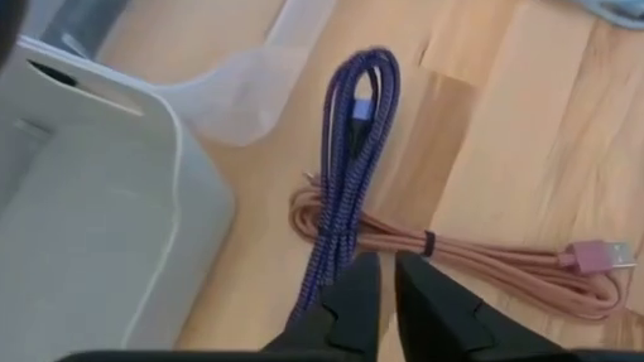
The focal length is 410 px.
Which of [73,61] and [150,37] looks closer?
[73,61]

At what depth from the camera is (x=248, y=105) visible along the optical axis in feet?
0.780

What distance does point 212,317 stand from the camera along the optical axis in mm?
208

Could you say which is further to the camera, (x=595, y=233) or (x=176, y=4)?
(x=176, y=4)

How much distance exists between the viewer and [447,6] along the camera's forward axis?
238mm

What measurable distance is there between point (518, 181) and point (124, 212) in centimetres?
21.1

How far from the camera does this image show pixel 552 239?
0.638ft

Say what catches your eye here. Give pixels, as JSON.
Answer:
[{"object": "purple braided USB cable", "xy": [355, 146]}, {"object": "coiled pink cable", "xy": [488, 266]}]

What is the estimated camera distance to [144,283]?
8.57 inches

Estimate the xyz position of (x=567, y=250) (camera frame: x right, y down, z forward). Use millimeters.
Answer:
(121, 34, 191)

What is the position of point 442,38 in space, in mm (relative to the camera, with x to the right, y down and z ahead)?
(69, -82, 233)

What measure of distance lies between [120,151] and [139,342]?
0.390 feet

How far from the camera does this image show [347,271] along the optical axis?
3.50 inches

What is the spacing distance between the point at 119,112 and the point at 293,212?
9.3 centimetres

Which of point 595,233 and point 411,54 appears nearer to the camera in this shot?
point 595,233

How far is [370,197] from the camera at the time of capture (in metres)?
0.214

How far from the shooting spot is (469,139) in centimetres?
21.5

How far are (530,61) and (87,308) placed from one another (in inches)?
10.76
